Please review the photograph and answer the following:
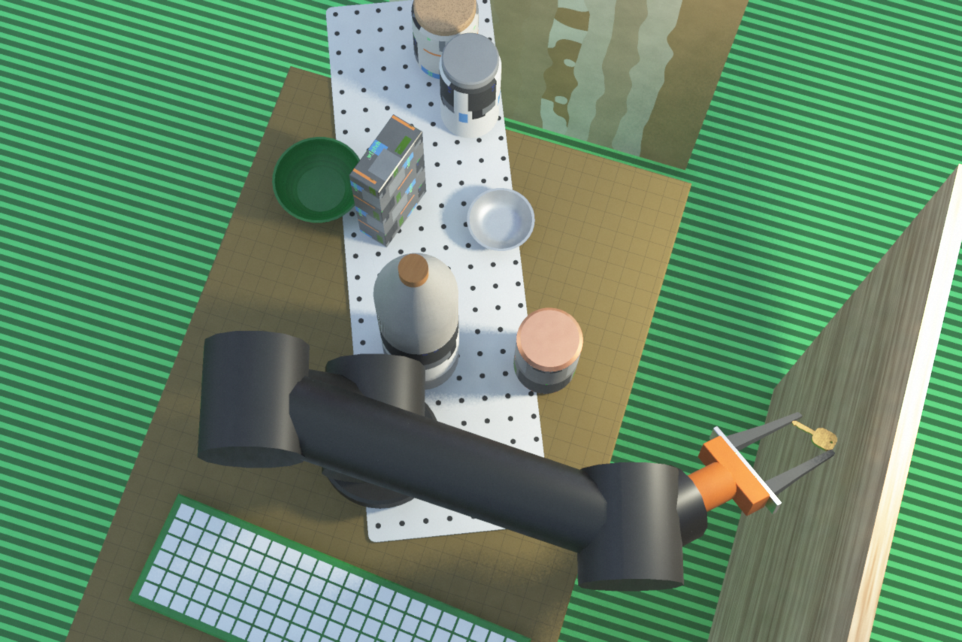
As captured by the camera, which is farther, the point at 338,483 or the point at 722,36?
the point at 722,36

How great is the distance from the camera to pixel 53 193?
2.580 m

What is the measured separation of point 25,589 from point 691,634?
3.590 ft

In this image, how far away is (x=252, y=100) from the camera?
8.654ft

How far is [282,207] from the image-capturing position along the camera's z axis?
173.1 centimetres

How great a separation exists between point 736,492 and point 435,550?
1.156 feet

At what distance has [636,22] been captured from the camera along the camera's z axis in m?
2.177

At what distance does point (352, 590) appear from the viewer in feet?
5.324

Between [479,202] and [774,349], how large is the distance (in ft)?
3.058

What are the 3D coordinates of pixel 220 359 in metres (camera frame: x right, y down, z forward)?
(-0.257, 0.038, 1.426)

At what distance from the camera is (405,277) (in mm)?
1416

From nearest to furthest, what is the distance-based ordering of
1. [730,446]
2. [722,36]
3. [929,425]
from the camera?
[730,446] < [722,36] < [929,425]

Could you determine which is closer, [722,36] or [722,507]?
[722,36]

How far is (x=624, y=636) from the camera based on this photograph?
7.755ft

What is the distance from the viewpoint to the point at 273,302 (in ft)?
5.695

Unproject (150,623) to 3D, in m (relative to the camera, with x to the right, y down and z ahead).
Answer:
(-0.371, 0.339, 1.623)

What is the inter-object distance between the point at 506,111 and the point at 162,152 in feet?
2.049

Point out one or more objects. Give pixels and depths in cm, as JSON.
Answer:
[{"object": "jar", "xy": [470, 85], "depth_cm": 166.0}, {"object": "bowl", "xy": [316, 179], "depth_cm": 177.6}]
